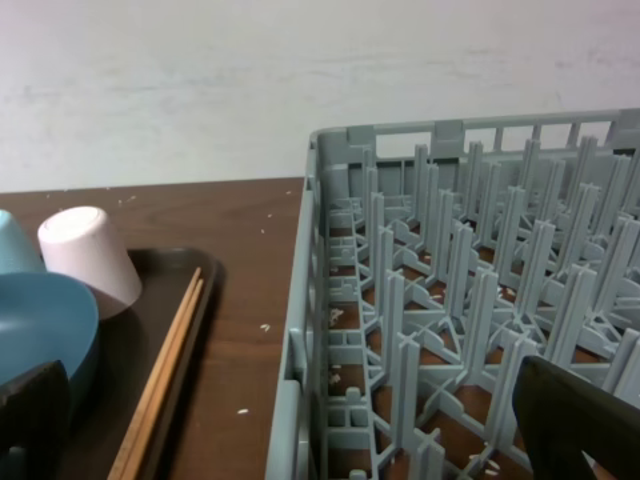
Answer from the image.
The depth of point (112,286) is 0.367 m.
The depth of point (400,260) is 0.417 m.
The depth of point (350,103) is 0.565 m.
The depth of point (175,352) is 0.321 m.
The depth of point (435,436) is 0.254 m.
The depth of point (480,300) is 0.266 m.
